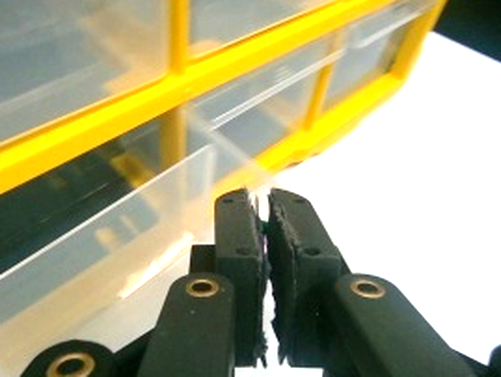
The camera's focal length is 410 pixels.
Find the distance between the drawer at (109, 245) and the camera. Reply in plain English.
Estimated at 15.8 cm.

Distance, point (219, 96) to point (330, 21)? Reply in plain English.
Around 8.3 cm, point to point.

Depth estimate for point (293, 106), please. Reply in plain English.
27.2 cm or so.

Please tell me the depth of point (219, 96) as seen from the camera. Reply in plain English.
About 18.7 cm.

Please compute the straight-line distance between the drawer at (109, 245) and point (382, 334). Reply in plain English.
roughly 12.3 cm

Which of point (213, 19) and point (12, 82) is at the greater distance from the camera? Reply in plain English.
Point (213, 19) lies farther out.

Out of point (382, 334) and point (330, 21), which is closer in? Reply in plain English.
That would be point (382, 334).

